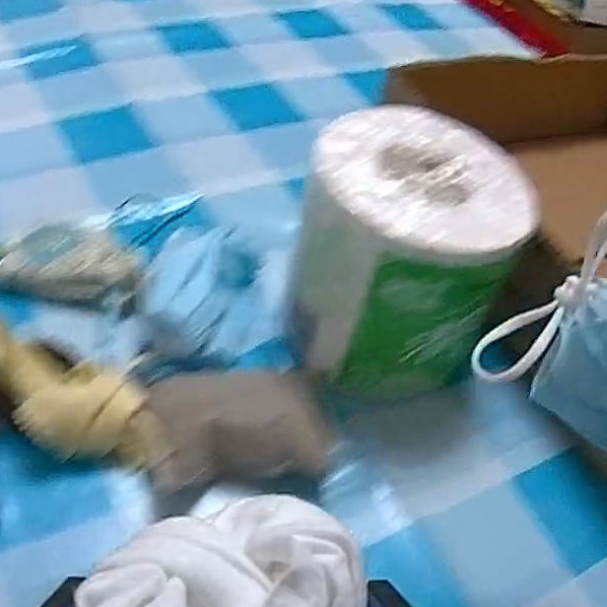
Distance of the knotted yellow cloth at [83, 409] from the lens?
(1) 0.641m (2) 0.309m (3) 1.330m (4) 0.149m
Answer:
(2)
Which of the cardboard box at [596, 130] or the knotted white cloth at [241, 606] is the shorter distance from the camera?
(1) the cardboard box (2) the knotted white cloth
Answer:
(2)
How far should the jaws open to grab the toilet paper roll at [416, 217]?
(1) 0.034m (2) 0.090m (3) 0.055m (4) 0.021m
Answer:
(2)
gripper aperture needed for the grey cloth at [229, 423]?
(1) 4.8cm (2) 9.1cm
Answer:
(1)
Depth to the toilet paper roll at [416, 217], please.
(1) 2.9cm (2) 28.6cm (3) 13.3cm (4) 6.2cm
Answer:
(2)
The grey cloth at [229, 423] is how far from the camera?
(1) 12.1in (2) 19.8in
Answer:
(1)
